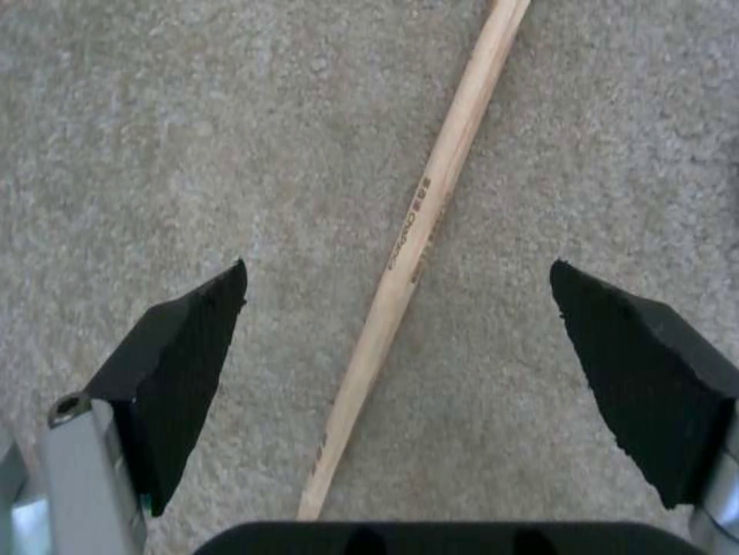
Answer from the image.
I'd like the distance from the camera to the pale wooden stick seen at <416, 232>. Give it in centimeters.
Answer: 14.2 cm
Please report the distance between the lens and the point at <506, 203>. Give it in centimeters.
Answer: 15.3 cm
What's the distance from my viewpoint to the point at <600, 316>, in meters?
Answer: 0.101 m
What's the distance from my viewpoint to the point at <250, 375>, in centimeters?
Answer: 17.0 cm
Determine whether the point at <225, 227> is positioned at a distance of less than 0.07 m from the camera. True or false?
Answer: false
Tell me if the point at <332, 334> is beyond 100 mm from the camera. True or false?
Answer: true
